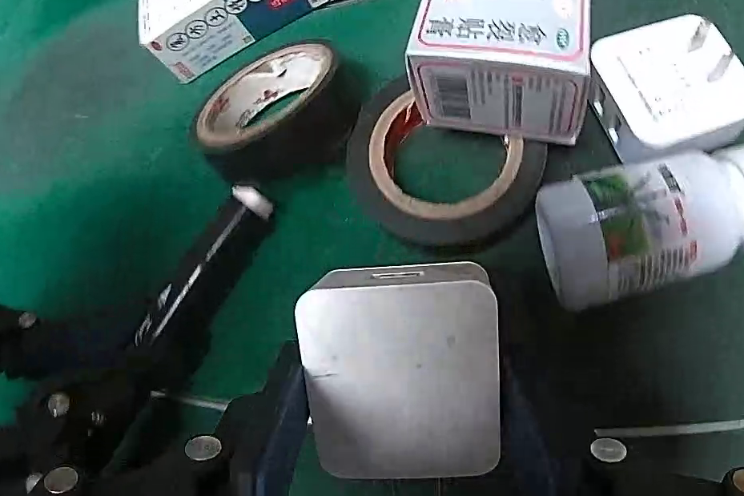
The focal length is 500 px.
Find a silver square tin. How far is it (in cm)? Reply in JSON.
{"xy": [401, 356], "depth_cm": 10.3}
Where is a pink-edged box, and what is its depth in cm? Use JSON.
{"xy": [501, 60], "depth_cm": 10.9}
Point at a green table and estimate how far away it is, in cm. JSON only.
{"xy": [89, 132], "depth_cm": 20.9}
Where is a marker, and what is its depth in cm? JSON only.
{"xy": [217, 260], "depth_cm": 14.8}
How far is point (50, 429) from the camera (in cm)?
9.8
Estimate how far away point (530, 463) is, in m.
0.08
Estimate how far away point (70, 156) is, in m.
0.21
